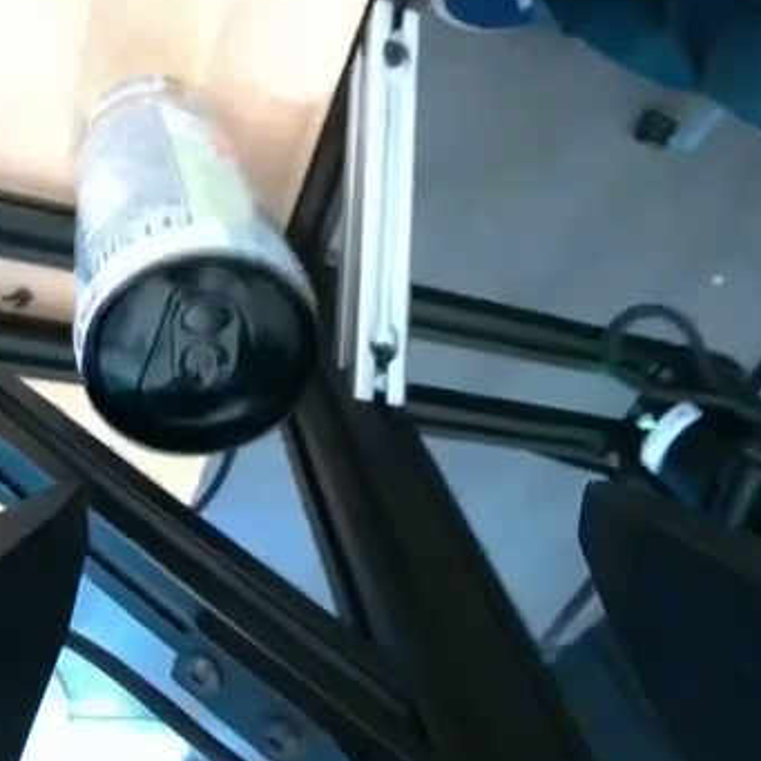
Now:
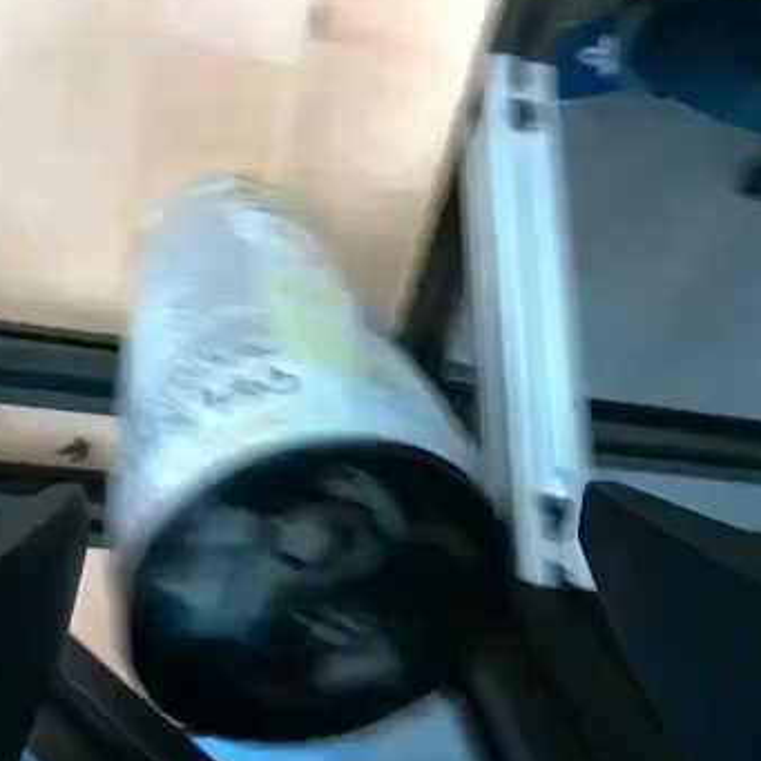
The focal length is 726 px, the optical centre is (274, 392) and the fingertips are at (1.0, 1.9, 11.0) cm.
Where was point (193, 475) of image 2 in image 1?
[131, 270]
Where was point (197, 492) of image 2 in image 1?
[133, 280]
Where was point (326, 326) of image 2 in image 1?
[227, 200]
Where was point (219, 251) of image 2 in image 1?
[152, 136]
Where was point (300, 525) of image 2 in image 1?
[195, 308]
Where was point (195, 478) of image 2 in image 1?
[132, 272]
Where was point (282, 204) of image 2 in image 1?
[201, 105]
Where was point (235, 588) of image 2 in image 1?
[151, 343]
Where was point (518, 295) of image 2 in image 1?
[377, 197]
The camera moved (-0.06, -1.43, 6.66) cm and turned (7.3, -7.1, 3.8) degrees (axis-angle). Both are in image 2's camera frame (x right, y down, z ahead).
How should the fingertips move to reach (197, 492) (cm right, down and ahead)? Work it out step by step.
In image 1: (133, 280)
Lens distortion: small
Corrected for the turn = (133, 280) rotated by (-7.3, 7.1, -3.8) degrees = (222, 381)
Shift in y = 381 − 492 = -111 px
Pixels from centre = 381 − 392 = -11 px
Depth = (focal length × move down − pixels from centre × move ahead) ÷ shift = (726 × (-1.43) − (-11) × 6.66) ÷ (-111) = (-1038.18 − (-73.26)) ÷ (-111) = -964.92 ÷ (-111) = 8.7 cm
Right of the camera = (x − centre x) × depth ÷ focal length = (197 − 274) × 8.7 ÷ 726 = -0.9 cm
Down from the camera = (y − centre y) × depth ÷ focal length = (492 − 392) × 8.7 ÷ 726 = 1.2 cm
Offset = (right, down, depth) − fingertips = (-0.9, 1.2, 8.7) − (1.0, 1.9, 11.0) = (-1.9, -0.7, -2.3) cm
Between the fingers? maybe
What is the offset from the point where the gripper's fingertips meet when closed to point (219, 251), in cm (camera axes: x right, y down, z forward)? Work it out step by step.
In image 1: (152, 136)
Lens distortion: small, but the point shifts too little to triangulate reliably
Depth by eye ≈ 16.2 cm
Right of the camera = (x − centre x) × depth ÷ focal length = (219 − 274) × 16.2 ÷ 726 = -1.2 cm
Down from the camera = (y − centre y) × depth ÷ focal length = (251 − 392) × 16.2 ÷ 726 = -3.1 cm
Offset = (right, down, depth) − fingertips = (-1.2, -3.1, 16.2) − (1.0, 1.9, 11.0) = (-2.2, -5.0, 5.2) cm
Between the fingers? no
